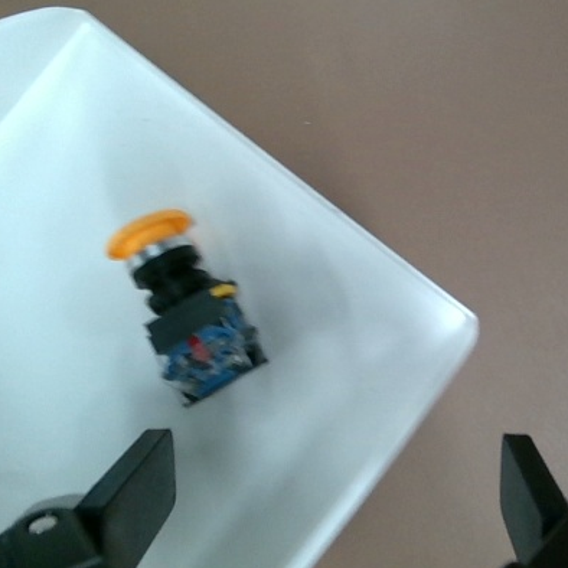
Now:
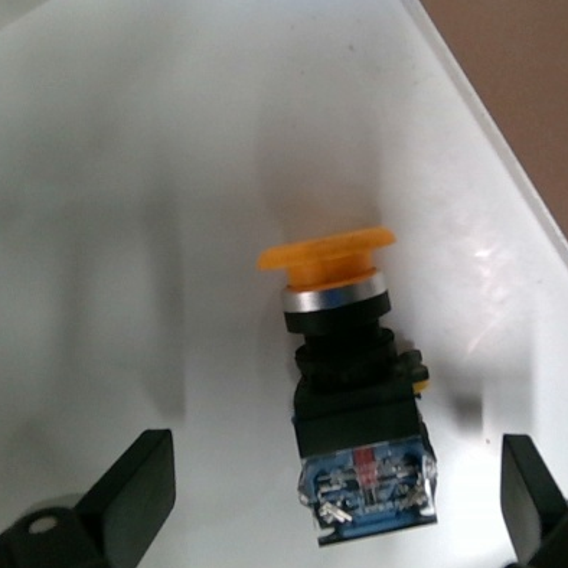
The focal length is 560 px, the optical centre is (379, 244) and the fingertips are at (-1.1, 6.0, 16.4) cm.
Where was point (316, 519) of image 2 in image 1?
[179, 393]
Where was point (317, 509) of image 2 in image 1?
[177, 386]
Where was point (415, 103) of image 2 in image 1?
[192, 136]
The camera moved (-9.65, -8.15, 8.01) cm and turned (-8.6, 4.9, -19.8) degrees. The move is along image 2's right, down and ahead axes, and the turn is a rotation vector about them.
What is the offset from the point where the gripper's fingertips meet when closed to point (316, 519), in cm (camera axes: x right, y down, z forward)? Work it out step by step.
Match in image 1: (179, 393)
Lens distortion: small
Without the rotation = (179, 393) rotated by (8.6, -4.9, 19.8) degrees = (103, 226)
Parallax in y = 226 − 519 = -293 px
Pixels from centre = 226 − 244 = -18 px
Depth = (focal length × move down − pixels from centre × move ahead) ÷ parallax = (560 × (-8.15) − (-18) × 8.01) ÷ (-293) = (-4564 − (-144.18)) ÷ (-293) = -4419.82 ÷ (-293) = 15.1 cm
Right of the camera = (x − centre x) × depth ÷ focal length = (316 − 379) × 15.1 ÷ 560 = -1.7 cm
Down from the camera = (y − centre y) × depth ÷ focal length = (519 − 244) × 15.1 ÷ 560 = 7.4 cm
Offset = (right, down, depth) − fingertips = (-1.7, 7.4, 15.1) − (-1.1, 6.0, 16.4) = (-0.6, 1.4, -1.3) cm
Between the fingers? maybe
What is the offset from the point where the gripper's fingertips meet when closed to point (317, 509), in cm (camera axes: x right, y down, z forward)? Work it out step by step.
Match in image 1: (177, 386)
Lens distortion: small
Without the rotation = (177, 386) rotated by (8.6, -4.9, 19.8) degrees = (103, 219)
Parallax in y = 219 − 509 = -290 px
Pixels from centre = 219 − 244 = -25 px
Depth = (focal length × move down − pixels from centre × move ahead) ÷ parallax = (560 × (-8.15) − (-25) × 8.01) ÷ (-290) = (-4564 − (-200.25)) ÷ (-290) = -4363.75 ÷ (-290) = 15.0 cm
Right of the camera = (x − centre x) × depth ÷ focal length = (317 − 379) × 15.0 ÷ 560 = -1.7 cm
Down from the camera = (y − centre y) × depth ÷ focal length = (509 − 244) × 15.0 ÷ 560 = 7.1 cm
Offset = (right, down, depth) − fingertips = (-1.7, 7.1, 15.0) − (-1.1, 6.0, 16.4) = (-0.6, 1.1, -1.4) cm
Between the fingers? maybe
